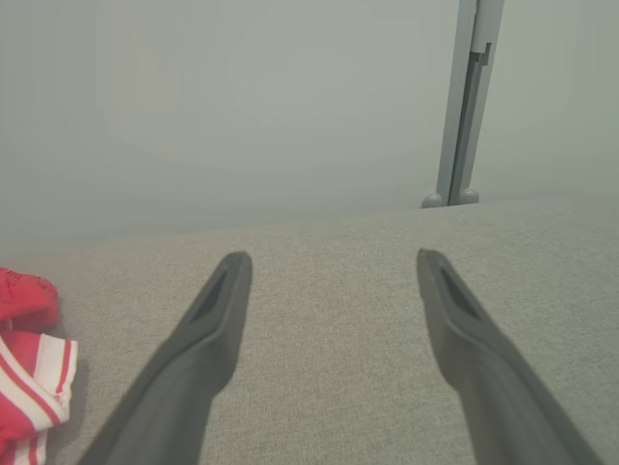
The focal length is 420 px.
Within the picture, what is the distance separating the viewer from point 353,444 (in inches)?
8.98

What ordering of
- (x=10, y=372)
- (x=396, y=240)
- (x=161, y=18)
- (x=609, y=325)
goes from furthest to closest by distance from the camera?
(x=161, y=18), (x=396, y=240), (x=609, y=325), (x=10, y=372)

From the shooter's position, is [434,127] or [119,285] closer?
[119,285]

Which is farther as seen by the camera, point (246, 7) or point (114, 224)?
point (114, 224)

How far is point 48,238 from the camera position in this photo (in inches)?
28.20

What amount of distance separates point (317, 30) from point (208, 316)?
616 mm

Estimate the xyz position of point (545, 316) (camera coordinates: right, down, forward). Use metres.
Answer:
(0.177, 0.063, 0.298)

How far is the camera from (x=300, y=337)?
299 millimetres

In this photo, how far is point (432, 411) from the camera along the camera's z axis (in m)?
0.241

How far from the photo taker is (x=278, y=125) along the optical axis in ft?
2.222

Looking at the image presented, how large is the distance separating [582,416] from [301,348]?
17.9 centimetres

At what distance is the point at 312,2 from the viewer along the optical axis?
0.595m

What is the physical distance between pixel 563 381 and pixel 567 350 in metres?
0.029

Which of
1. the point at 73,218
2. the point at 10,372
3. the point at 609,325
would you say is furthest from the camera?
the point at 73,218

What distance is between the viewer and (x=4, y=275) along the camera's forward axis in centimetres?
33.2

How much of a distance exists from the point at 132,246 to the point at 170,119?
0.285 m

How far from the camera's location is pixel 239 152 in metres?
0.691

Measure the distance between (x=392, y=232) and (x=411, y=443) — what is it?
0.233 m

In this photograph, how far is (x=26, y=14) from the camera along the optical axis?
558mm

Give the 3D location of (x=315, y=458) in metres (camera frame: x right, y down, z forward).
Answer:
(0.003, 0.122, 0.223)

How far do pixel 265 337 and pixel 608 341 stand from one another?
0.243 m

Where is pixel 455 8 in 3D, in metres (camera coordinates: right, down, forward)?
(0.224, -0.345, 0.620)
